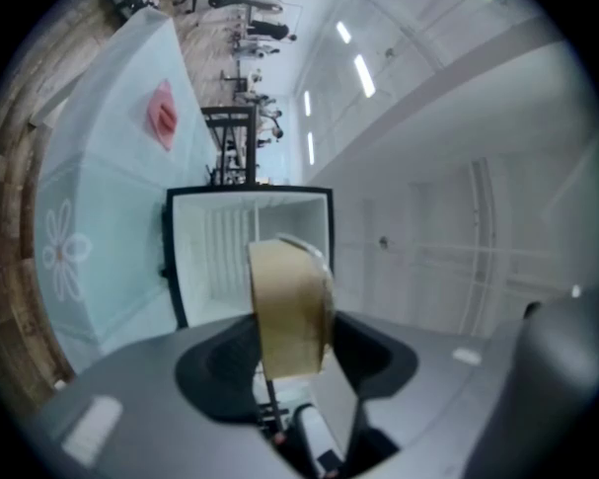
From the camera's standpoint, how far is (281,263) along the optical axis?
0.095 metres

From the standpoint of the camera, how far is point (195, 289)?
15.46 inches

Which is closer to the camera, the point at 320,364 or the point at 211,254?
the point at 320,364

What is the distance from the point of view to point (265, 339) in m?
0.083

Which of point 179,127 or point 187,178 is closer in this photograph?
point 179,127

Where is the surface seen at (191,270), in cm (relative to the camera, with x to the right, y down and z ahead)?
(-32.1, 9.2, 38.2)

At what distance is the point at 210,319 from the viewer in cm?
37.9

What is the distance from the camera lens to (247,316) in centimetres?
8.2

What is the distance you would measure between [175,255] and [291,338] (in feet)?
1.244

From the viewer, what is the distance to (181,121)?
33.0 cm

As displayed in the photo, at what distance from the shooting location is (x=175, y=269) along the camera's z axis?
0.308m

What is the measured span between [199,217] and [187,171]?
0.191 metres

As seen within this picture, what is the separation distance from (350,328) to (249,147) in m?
1.234

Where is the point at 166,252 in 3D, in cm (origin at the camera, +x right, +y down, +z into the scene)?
(-34.3, 3.3, 30.5)

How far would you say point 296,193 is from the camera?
393mm

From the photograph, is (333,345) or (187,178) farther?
(187,178)

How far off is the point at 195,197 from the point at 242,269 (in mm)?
321

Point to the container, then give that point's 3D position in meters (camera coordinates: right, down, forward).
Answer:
(289, 308), at (-0.006, 0.042, 0.085)
